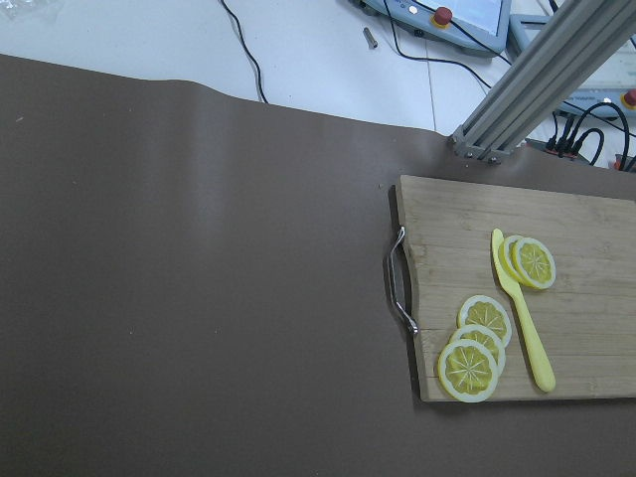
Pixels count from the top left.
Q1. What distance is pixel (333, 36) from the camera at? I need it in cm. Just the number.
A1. 74.6

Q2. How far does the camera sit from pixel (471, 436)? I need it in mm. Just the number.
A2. 430

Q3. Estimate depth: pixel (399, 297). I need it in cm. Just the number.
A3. 46.8

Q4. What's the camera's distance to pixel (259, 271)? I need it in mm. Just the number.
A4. 443

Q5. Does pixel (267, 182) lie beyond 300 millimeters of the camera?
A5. yes

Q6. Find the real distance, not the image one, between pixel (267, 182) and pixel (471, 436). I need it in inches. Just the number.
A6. 12.5

